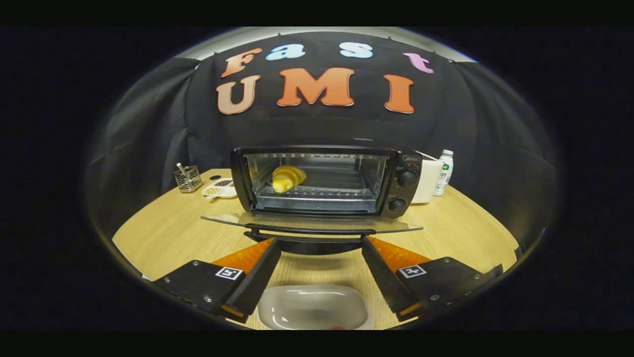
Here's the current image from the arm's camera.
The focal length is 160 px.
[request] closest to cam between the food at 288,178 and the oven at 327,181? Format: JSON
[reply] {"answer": "food"}
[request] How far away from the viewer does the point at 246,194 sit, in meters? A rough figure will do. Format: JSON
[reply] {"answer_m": 0.32}
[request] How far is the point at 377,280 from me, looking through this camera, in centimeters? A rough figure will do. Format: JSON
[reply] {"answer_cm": 9}
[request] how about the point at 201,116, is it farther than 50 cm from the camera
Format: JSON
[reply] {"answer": true}
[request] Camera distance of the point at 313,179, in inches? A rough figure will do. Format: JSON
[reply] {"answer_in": 16}
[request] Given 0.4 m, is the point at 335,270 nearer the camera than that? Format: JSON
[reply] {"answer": true}
